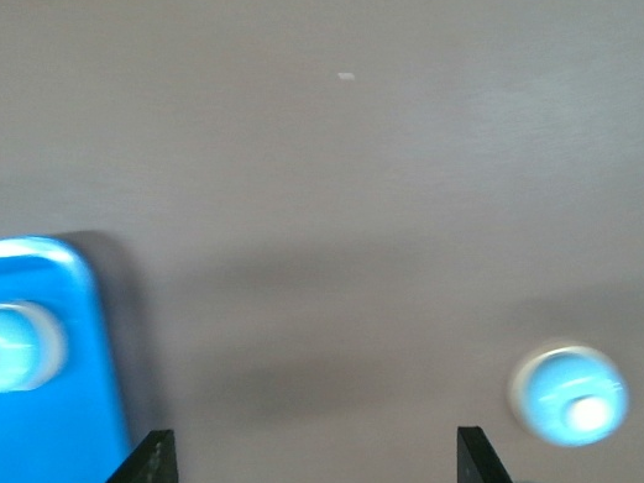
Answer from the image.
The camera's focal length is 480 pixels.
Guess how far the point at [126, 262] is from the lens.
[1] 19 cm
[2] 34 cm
2
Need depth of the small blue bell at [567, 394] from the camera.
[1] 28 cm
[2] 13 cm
1
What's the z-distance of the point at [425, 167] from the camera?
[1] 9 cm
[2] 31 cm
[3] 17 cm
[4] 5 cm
2
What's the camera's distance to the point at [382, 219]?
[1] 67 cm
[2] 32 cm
2
